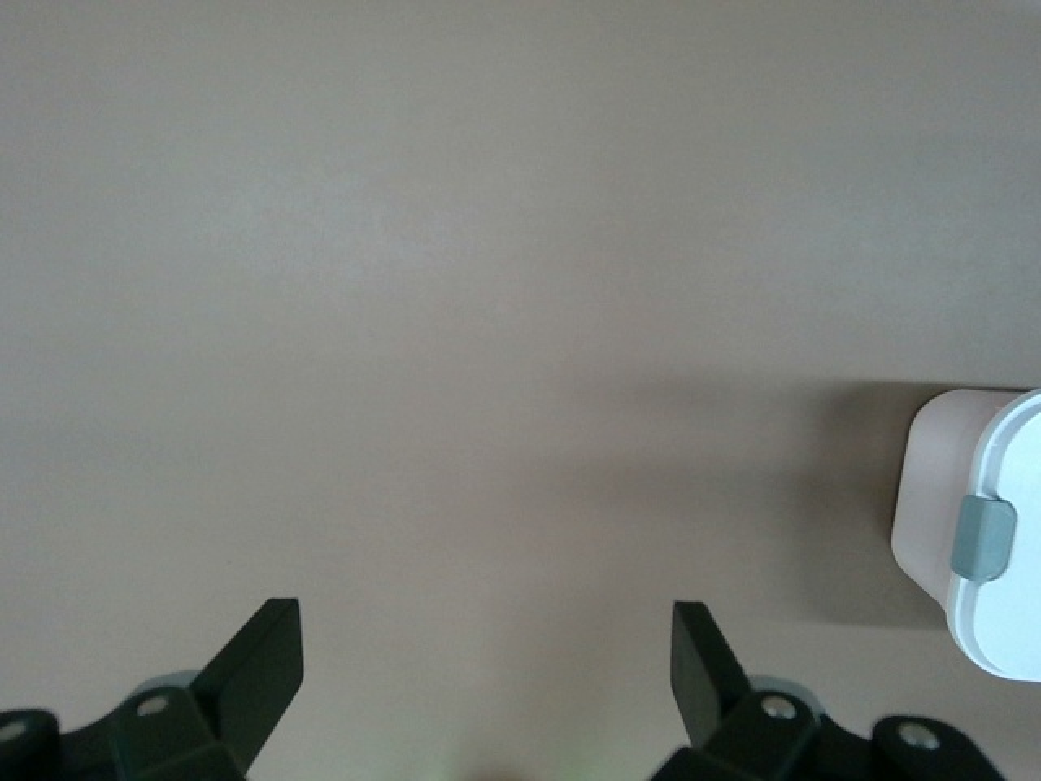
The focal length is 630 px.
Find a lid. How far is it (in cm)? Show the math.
Location: (996, 557)
Edge pixels: (993, 420), (993, 672)
Apparent size = 672 - 420 = 252 px
Actual size ≈ 20.0 cm
Distance from the camera = focal length · actual size / apparent size = 630 · 20.0 / 252 = 50.0 cm
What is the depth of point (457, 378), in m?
0.608
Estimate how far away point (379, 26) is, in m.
0.562
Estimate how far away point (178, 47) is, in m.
0.566
